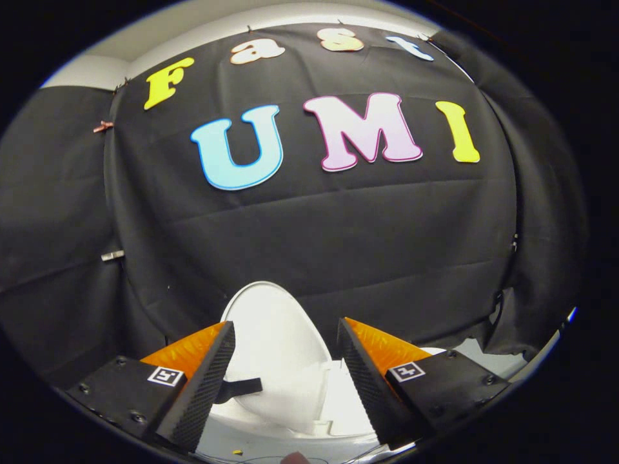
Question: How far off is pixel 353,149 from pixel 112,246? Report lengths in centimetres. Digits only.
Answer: 106.3

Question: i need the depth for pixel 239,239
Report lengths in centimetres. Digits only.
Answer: 70.6

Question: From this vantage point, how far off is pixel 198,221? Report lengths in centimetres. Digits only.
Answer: 69.2

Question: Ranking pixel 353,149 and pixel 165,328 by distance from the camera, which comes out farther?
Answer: pixel 165,328

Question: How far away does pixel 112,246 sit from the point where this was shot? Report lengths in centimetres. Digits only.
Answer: 61.6

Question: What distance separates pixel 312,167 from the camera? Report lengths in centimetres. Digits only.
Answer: 65.7

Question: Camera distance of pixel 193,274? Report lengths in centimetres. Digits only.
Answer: 73.2

